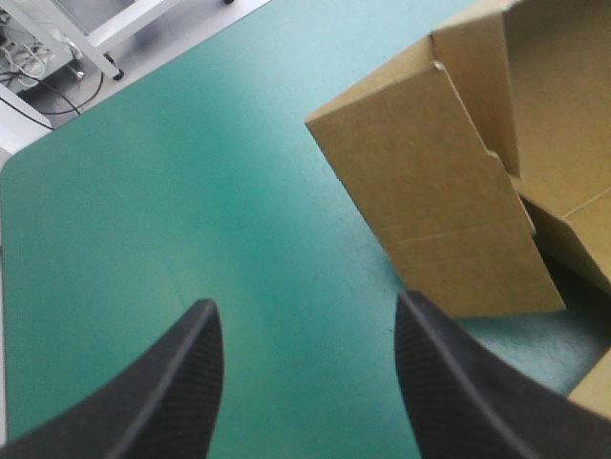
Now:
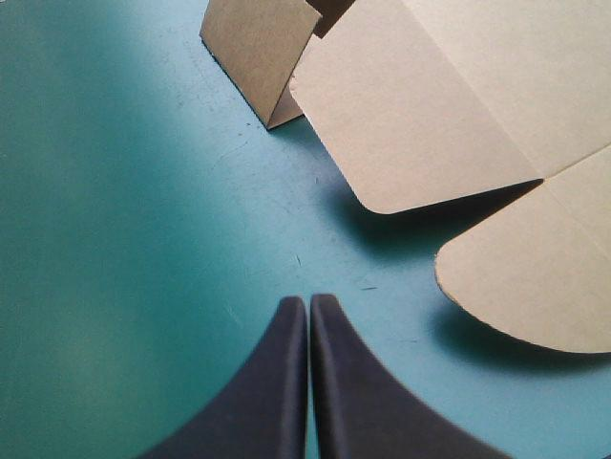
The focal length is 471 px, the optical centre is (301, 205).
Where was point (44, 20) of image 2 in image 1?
[149, 140]
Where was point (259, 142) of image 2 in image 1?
hidden
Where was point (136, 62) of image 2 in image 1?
[261, 209]
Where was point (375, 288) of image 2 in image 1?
out of view
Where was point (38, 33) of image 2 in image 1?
[148, 161]
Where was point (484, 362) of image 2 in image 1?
out of view
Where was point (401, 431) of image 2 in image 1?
on the gripper
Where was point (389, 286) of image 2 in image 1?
out of view
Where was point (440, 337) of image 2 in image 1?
out of view
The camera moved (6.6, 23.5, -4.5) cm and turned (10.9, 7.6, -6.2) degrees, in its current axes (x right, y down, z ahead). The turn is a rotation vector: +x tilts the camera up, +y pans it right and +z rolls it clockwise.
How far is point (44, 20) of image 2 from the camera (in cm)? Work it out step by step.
In image 1: (149, 140)
Lens distortion: small
Without the rotation = (149, 140) rotated by (-10.9, -7.6, 6.2) degrees = (82, 209)
Shift in y = 209 - 20 = 189 px
Pixels from centre = 209 - 205 = 4 px
Depth = (focal length * move down - pixels from centre * move ahead) / shift = (471 * 23.5 - 4 * (-4.5)) / 189 = (11068.5 - (-18)) / 189 = 11086.5 / 189 = 58.7 cm
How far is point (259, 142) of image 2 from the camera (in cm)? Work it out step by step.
In image 1: hidden, so can't triangulate
Estimated depth ~ 39.3 cm
